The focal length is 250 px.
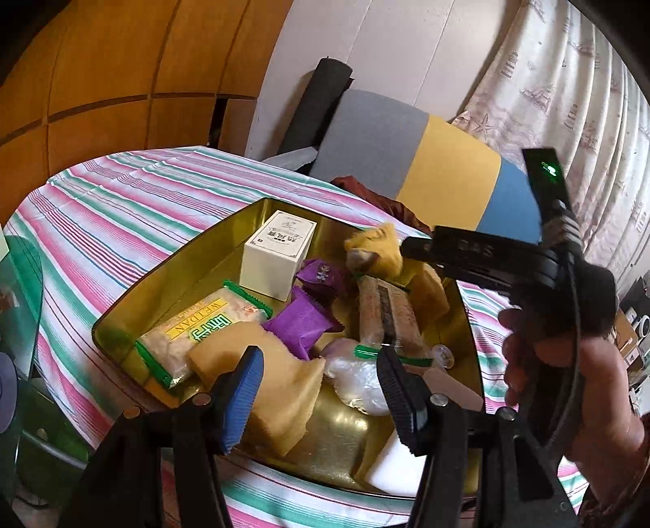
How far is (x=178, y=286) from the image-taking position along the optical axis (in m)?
0.199

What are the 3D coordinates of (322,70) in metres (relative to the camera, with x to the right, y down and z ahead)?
(0.016, -0.987, 0.839)

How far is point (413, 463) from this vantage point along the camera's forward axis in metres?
0.118

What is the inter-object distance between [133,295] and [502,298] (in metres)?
0.604

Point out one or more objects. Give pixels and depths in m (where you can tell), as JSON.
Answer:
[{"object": "green-edged snack bag", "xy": [199, 331]}, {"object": "green glass side table", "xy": [20, 293]}, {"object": "gold tin tray", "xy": [171, 266], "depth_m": 0.178}, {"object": "white box", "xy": [278, 254], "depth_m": 0.219}, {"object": "long cracker pack", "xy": [386, 313], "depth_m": 0.192}]

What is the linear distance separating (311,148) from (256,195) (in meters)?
0.681

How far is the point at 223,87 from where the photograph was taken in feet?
2.552

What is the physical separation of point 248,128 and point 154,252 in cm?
126.7

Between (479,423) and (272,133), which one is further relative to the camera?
(272,133)

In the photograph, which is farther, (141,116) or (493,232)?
(493,232)

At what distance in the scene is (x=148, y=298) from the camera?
16.0 cm

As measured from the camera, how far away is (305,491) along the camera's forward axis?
123 millimetres

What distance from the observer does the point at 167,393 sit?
142 millimetres

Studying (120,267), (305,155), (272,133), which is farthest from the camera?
(272,133)

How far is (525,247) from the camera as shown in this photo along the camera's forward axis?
0.310ft

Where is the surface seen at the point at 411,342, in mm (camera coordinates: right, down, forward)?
(68, 43, 172)

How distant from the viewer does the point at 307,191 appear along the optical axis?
48.6cm

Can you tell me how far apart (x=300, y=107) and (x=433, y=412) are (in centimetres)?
124.0
